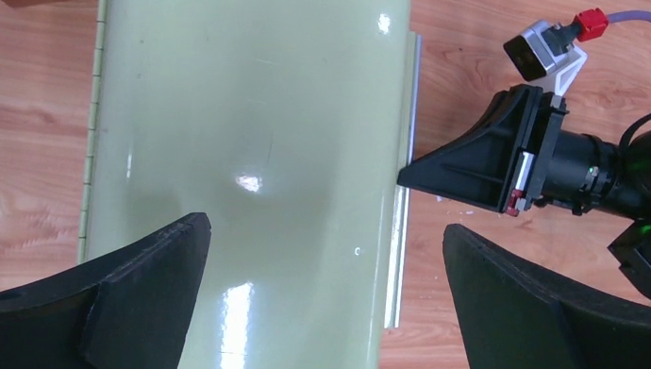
- camera-nearest of the point at (325, 26) and the point at (93, 199): The point at (93, 199).
- the point at (363, 252) / the point at (534, 231) distance: 33.3 centimeters.
- the point at (536, 134) camera distance: 28.3 centimeters.
- deeper of the point at (534, 231) and the point at (125, 19): The point at (534, 231).
- depth reading for the point at (363, 252): 21.2 centimeters.
- distance camera to the point at (27, 308): 6.3 centimeters.
